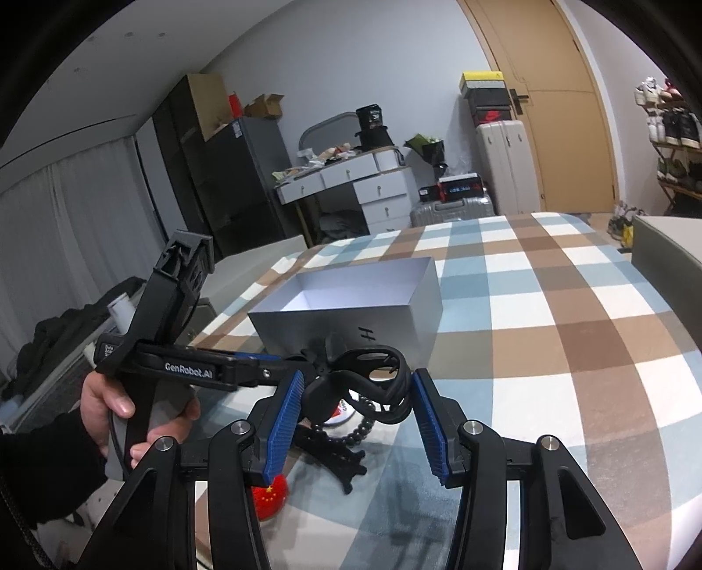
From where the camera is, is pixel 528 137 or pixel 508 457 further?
pixel 528 137

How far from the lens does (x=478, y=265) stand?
0.36 m

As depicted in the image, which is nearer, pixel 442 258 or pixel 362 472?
pixel 362 472

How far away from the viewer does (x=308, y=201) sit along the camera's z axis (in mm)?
2188

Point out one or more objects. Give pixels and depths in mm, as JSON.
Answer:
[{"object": "grey cardboard box", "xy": [351, 316], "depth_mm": 219}]

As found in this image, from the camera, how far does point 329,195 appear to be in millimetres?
2219

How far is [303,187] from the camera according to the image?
1812mm

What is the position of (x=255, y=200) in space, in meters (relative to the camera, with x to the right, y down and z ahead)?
(-0.832, -0.842, 1.967)

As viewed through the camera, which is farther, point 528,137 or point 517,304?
point 528,137

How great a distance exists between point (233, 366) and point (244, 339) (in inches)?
9.83

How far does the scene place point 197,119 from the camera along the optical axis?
1751 mm

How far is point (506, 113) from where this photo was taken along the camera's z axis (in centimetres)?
115.0

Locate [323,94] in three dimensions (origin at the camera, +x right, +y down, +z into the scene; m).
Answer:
(-0.289, -1.771, 1.757)

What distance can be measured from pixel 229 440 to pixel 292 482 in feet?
0.40

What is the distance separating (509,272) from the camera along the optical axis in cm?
31.1

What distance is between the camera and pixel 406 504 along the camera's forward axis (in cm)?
12.1

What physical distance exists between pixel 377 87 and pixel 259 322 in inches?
86.29

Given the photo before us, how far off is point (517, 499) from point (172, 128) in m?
3.32
